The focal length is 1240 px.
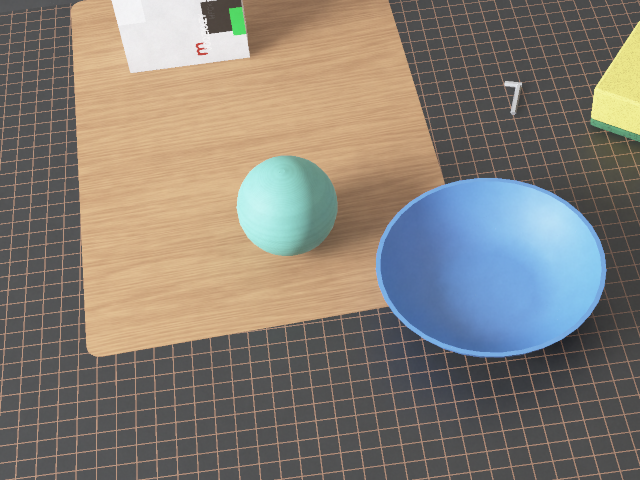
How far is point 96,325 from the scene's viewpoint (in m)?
0.838

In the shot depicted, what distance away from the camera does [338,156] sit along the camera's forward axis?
0.921m

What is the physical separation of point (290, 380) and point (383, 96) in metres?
0.266

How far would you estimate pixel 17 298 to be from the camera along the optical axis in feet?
2.816

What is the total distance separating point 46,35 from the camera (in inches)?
40.79

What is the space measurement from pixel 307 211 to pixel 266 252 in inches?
2.54

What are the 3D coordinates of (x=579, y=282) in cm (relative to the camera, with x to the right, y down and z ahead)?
(16.9, 2.8, 80.9)

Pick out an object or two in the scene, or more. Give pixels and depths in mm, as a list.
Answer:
- hex key (516, 94): 944 mm
- bowl (490, 267): 839 mm

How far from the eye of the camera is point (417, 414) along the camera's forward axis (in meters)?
0.775

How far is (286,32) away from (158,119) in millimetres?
135

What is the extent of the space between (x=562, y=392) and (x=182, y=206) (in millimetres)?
304

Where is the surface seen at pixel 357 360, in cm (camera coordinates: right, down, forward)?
(2.4, 7.8, 80.4)

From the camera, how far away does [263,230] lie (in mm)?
822

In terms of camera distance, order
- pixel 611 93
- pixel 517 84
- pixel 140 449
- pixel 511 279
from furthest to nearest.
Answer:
pixel 517 84 > pixel 611 93 > pixel 511 279 > pixel 140 449

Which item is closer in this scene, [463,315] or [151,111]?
[463,315]

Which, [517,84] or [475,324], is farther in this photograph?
[517,84]

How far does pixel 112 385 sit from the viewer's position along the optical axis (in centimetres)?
80.6

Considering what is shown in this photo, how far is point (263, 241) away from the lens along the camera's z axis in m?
0.829
